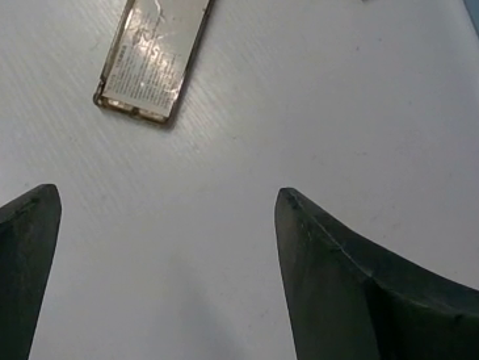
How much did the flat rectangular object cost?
Can't tell from the photo
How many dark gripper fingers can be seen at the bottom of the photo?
There are two dark gripper fingers.
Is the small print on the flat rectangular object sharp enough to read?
No, it's too blurry
If I wanted my jaws lined up with the spot at (163, 19), how far would I slide sideways, in cm? Just the number. Count right as positive.
-0.9
